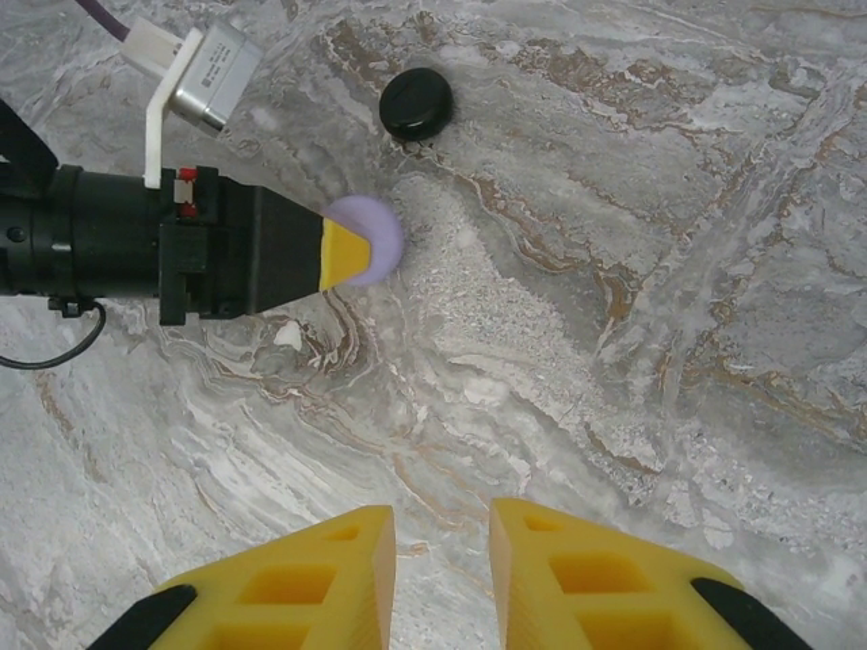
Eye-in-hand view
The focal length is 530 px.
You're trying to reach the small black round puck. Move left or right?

Left, as far as I can tell.

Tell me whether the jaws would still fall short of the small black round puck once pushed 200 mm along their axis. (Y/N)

Y

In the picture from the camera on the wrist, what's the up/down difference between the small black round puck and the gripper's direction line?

53 mm up.

